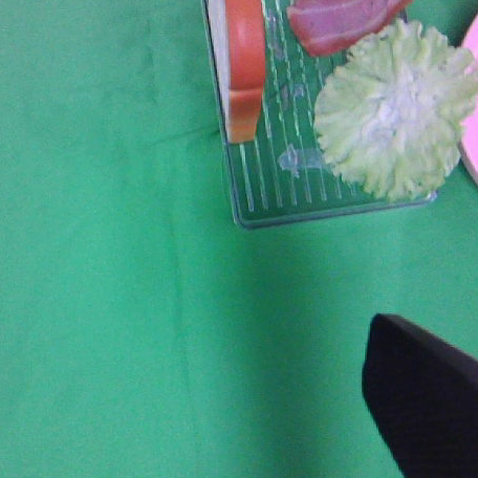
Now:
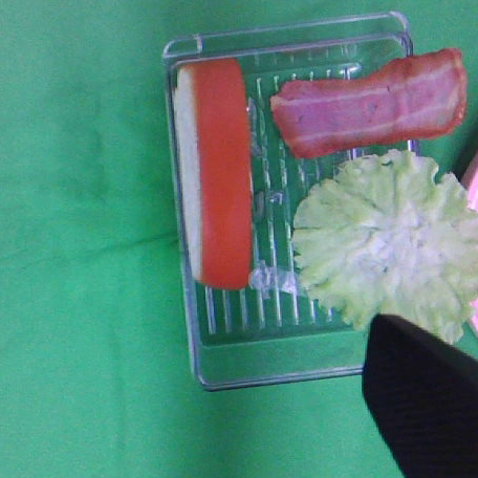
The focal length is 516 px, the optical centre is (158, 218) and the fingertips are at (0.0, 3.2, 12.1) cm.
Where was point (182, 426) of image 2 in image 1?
[229, 287]
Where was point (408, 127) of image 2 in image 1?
[396, 2]
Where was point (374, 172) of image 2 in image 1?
[375, 49]
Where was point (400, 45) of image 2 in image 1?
out of view
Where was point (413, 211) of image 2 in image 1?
[408, 69]
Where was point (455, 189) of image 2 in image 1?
[438, 37]
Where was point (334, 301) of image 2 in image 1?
[356, 174]
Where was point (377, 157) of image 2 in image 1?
[375, 35]
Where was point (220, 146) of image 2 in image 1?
out of view
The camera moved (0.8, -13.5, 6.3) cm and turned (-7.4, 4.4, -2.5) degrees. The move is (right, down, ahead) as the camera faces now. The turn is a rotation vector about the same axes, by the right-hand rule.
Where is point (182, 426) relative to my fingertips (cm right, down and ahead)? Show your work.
In image 1: (229, 287)
Lens distortion: small
With the camera's turn undone = (229, 287) rotated by (7.4, -4.4, 2.5) degrees = (187, 222)
Shift in y = 222 − 426 = -204 px
Pixels from centre = 222 − 218 = 4 px
Depth = (focal length × move down − pixels from centre × move ahead) / shift = (516 × (-13.5) − 4 × 6.3) / (-204) = (-6966 − 25.2) / (-204) = -6991.2 / (-204) = 34.3 cm
Right of the camera = (x − centre x) × depth / focal length = (182 − 158) × 34.3 / 516 = 1.6 cm
Down from the camera = (y − centre y) × depth / focal length = (426 − 218) × 34.3 / 516 = 13.8 cm
Offset = (right, down, depth) − fingertips = (1.6, 13.8, 34.3) − (0.0, 3.2, 12.1) = (1.6, 10.6, 22.2) cm
Between the fingers? no
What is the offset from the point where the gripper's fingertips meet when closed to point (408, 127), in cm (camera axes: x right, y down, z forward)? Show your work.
In image 1: (396, 2)
Lens distortion: small
With the camera's turn undone = (396, 2) rotated by (7.4, -4.4, 2.5) degrees = (374, -62)
Shift in y = -62 − 127 = -189 px
Pixels from centre = -62 − 218 = -280 px
Depth = (focal length × move down − pixels from centre × move ahead) / shift = (516 × (-13.5) − (-280) × 6.3) / (-189) = (-6966 − (-1764)) / (-189) = -5202 / (-189) = 27.5 cm
Right of the camera ≈ 13.2 cm
Down from the camera ≈ -4.8 cm
Offset = (right, down, depth) − fingertips = (13.2, -4.8, 27.5) − (0.0, 3.2, 12.1) = (13.2, -8.0, 15.4) cm
Between the fingers? no
